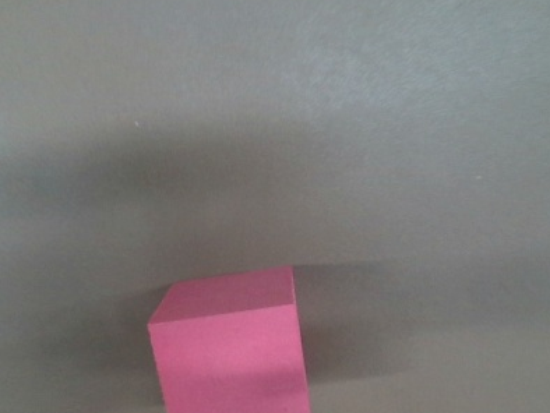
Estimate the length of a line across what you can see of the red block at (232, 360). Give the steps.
Real size ≈ 5.6 cm
Edge pixels: (157, 370), (302, 351)
Apparent size = √((302 − 157)² + (370 − 351)²) = 146 px
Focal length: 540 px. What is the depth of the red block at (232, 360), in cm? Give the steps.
Distance from the camera = focal length × real size ÷ apparent size = 540 × 5.6 ÷ 146 = 20.7 cm
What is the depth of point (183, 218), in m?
0.258
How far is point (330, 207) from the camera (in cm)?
25.2
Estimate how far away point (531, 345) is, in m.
0.265
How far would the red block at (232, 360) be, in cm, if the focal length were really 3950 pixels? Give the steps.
Distance from the camera = focal length × real size ÷ apparent size = 3950 × 5.6 ÷ 146 = 151.5 cm
